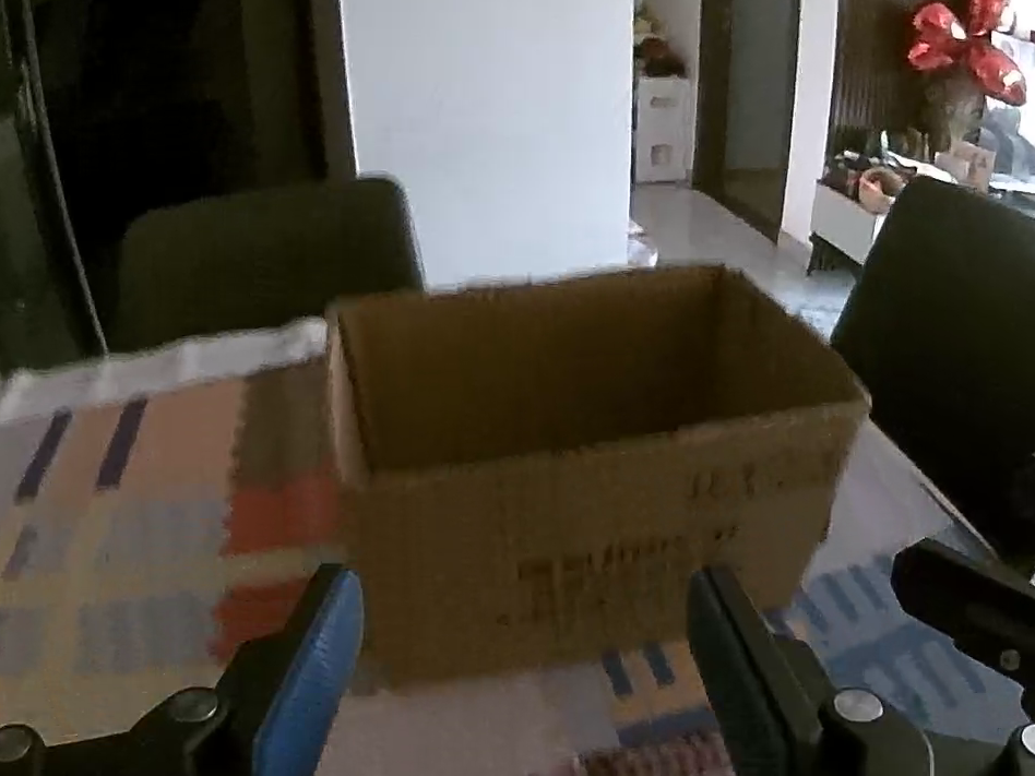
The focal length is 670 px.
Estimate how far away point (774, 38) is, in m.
2.721
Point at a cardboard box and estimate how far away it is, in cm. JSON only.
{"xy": [491, 541], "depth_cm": 26.5}
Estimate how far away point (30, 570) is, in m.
0.382
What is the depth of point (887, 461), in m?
0.463
